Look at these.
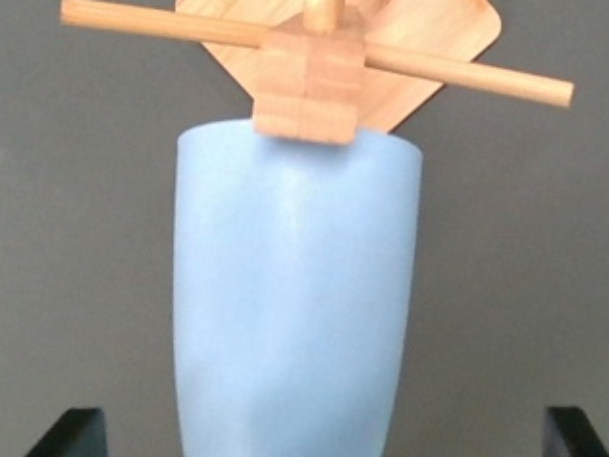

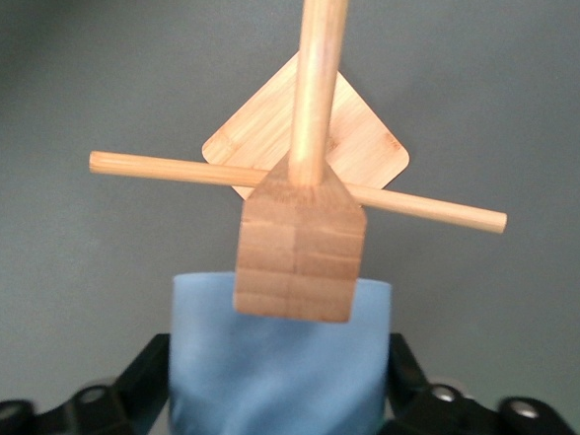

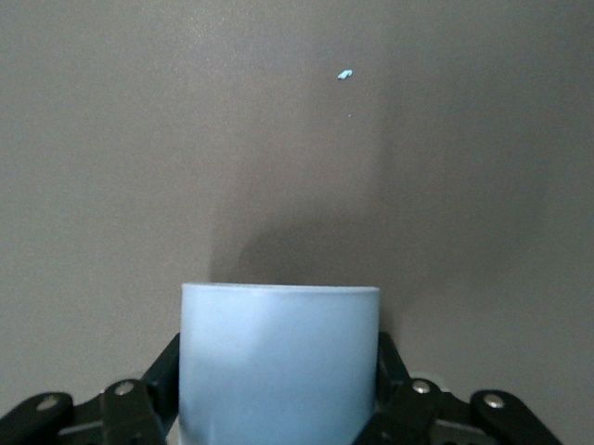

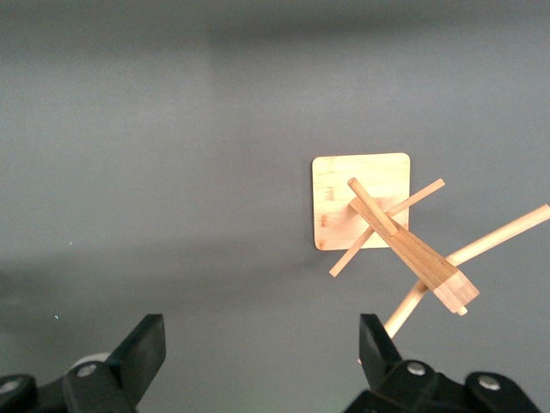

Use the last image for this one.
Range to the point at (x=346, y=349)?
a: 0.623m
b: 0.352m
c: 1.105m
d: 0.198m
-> a
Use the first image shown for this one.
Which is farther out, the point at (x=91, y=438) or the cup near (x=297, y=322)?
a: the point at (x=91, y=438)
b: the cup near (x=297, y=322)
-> b
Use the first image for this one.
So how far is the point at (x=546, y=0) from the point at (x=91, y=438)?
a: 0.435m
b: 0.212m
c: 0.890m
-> a
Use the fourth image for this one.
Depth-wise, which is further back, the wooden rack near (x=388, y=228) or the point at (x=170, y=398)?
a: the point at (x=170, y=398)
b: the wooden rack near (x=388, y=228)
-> a
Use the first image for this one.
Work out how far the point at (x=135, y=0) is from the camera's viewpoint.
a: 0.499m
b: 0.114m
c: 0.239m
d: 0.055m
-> a
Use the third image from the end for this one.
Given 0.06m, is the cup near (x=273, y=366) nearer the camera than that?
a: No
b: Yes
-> a
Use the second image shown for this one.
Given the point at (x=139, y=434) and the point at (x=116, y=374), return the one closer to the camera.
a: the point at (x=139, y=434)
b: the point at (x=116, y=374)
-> a
